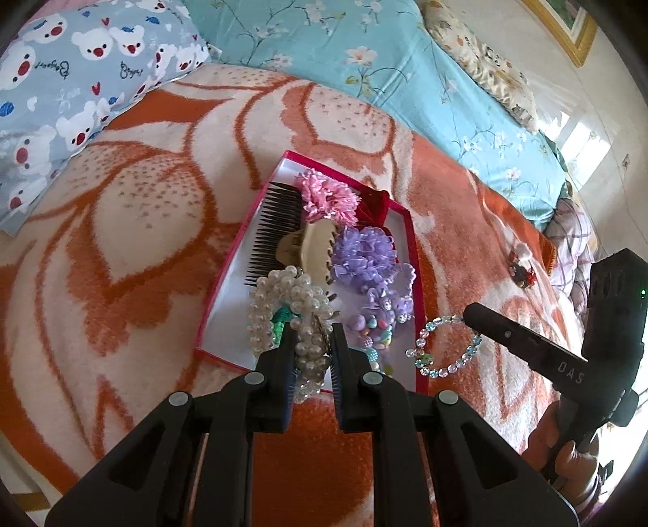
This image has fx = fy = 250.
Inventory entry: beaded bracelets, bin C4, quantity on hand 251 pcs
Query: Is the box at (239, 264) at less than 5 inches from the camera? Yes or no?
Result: No.
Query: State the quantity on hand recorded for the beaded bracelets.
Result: 251 pcs
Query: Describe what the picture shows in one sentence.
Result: A black gripper reaches toward a shallow pink-edged box of hair accessories and beaded jewellery on a patterned blanket, while a hand holds another black gripper device at the right.
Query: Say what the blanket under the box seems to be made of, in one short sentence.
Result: It seems to be made of soft, plush fabric.
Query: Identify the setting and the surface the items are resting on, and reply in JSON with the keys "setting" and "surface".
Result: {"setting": "a bed or similar soft furnishing indoors", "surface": "an orange and cream patterned blanket"}
